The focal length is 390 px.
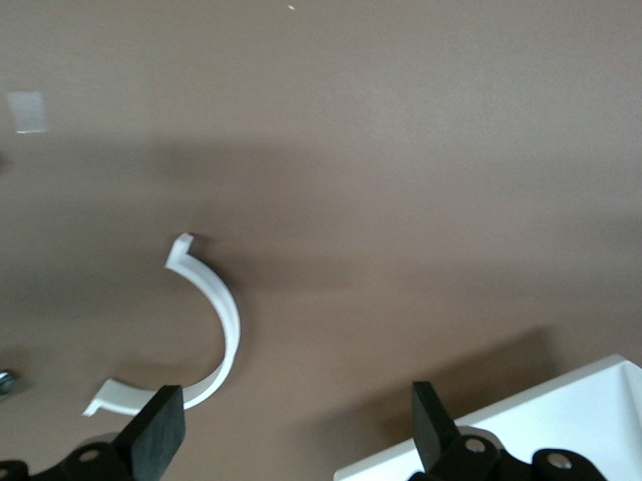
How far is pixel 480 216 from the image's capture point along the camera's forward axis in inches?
13.34

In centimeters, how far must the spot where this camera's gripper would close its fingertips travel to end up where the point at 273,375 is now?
22.5

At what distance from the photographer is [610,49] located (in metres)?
0.304

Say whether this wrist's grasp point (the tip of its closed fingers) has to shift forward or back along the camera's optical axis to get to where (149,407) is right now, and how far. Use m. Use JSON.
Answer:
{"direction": "back", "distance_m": 0.034}

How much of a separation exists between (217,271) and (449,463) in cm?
27.8

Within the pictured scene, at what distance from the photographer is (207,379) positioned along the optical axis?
14.41 inches

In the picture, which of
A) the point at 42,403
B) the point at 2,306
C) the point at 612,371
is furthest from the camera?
the point at 42,403

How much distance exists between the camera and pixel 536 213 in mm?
341

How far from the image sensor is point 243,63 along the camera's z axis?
29.5cm

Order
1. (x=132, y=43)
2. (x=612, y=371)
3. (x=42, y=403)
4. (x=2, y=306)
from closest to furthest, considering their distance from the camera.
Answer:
(x=132, y=43) < (x=612, y=371) < (x=2, y=306) < (x=42, y=403)

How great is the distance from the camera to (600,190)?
337 mm

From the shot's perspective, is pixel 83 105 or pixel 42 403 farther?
pixel 42 403

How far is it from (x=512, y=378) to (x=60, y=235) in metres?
0.442

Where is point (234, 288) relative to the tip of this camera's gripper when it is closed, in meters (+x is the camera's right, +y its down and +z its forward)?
(-0.070, -0.024, 0.184)

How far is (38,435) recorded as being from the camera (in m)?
0.383

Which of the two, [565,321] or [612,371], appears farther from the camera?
[565,321]

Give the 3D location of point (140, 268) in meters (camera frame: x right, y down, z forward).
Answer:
(-0.160, 0.020, 0.338)

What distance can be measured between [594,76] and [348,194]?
0.715 ft

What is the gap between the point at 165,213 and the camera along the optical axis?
325 millimetres

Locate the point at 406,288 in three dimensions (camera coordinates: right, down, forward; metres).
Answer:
(0.076, 0.040, 0.356)

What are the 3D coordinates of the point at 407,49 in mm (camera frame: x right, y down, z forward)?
(64, -150, 297)

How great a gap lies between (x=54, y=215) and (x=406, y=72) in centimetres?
31.0

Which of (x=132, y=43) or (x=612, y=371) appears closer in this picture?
(x=132, y=43)

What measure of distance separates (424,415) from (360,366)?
0.258 meters

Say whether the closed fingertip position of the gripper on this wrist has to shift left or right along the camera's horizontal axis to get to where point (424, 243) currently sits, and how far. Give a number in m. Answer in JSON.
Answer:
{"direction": "right", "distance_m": 0.099}

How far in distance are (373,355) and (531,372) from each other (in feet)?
0.537

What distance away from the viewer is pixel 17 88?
0.958ft
